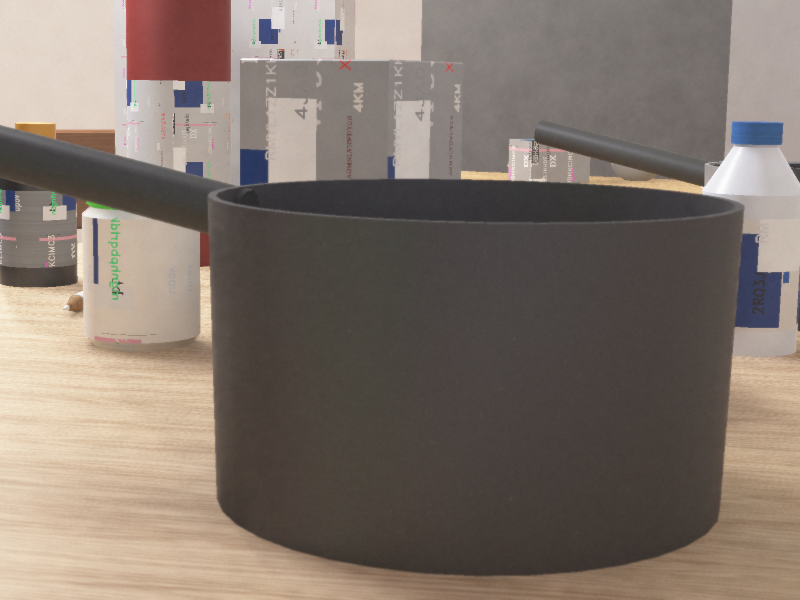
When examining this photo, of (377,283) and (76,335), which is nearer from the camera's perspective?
(377,283)

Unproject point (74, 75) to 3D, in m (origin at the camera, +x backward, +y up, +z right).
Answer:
(-4.204, 0.665, -0.965)

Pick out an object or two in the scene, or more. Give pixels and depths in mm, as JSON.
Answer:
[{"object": "bottle", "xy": [763, 238], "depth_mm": 830}]

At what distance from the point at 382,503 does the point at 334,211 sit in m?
0.19

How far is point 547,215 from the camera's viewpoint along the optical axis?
0.63m

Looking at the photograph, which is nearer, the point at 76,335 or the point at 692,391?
the point at 692,391

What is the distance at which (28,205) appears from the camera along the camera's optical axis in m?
1.05

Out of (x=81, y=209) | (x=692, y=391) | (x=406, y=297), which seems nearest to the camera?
(x=406, y=297)

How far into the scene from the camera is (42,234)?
3.478ft

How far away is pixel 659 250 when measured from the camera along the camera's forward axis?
45.8 centimetres

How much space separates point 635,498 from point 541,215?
19.0cm

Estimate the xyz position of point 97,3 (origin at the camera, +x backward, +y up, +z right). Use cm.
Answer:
(-420.2, 87.8, -89.6)

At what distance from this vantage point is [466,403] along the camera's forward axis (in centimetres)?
44.9

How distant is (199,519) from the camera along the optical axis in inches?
20.21

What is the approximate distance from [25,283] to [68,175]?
19.71 inches

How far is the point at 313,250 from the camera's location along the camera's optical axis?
0.46 meters

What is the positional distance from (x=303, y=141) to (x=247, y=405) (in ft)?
0.88

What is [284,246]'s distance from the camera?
0.47 metres
